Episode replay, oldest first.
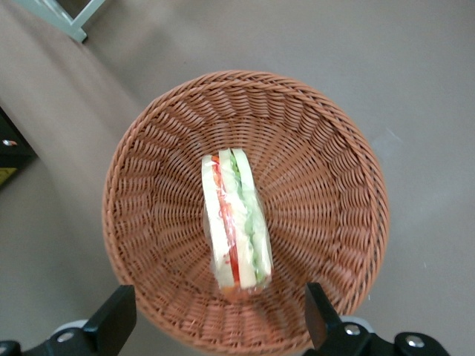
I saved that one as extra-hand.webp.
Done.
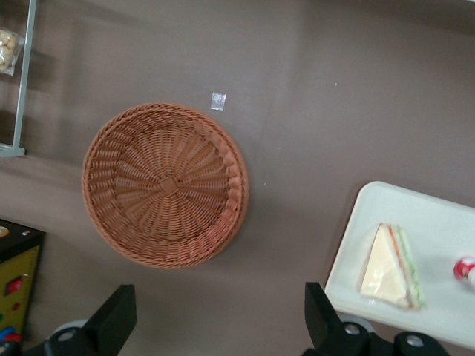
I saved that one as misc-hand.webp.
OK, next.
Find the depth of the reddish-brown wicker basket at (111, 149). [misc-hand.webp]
51.8 cm

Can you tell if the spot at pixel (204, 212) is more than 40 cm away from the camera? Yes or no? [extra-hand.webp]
no

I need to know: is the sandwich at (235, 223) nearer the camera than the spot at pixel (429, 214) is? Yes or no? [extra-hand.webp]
yes

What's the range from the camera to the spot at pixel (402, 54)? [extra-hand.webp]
31.8 cm

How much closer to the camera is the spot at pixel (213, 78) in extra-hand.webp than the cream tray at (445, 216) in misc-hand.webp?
25.6 cm

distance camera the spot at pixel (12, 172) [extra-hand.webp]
37.5 cm

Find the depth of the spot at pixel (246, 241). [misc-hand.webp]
56.6 cm

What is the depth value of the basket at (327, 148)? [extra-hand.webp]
30.7 cm

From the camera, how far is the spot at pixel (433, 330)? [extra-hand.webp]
32.5 cm

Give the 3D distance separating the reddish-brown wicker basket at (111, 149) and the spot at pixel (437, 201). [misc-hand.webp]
61.4 cm

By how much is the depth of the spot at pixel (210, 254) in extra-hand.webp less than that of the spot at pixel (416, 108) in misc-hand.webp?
18.7 cm

